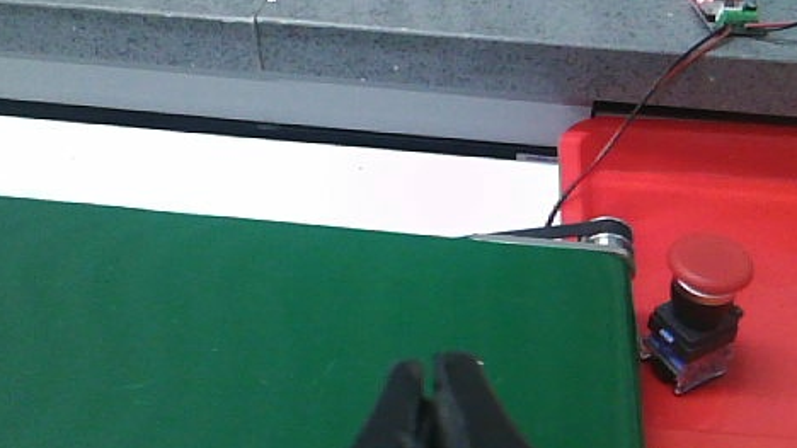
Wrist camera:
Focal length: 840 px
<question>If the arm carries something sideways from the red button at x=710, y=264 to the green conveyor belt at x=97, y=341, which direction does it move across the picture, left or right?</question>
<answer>Left</answer>
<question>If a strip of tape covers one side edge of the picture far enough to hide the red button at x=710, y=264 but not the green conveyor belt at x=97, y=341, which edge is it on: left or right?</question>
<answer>Right</answer>
